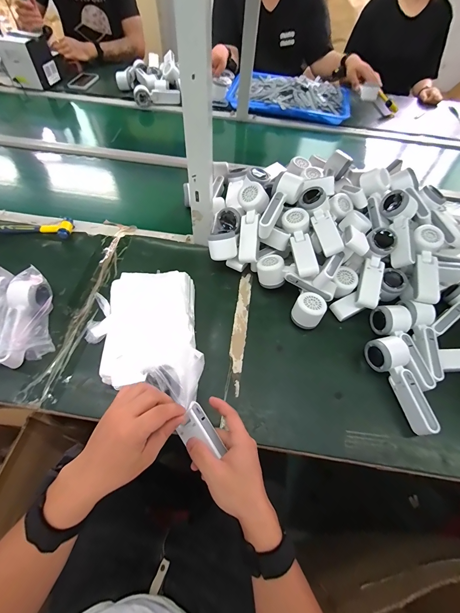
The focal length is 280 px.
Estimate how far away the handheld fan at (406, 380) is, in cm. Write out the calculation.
Edges: (380, 337), (420, 435)
Actual span ≈ 18.8 cm
Span in pixels = √((420 - 380)² + (435 - 337)²) = 106 px
Distance from the camera = focal length × actual span / span in pixels = 280 × 18.8 / 106 = 49.7 cm
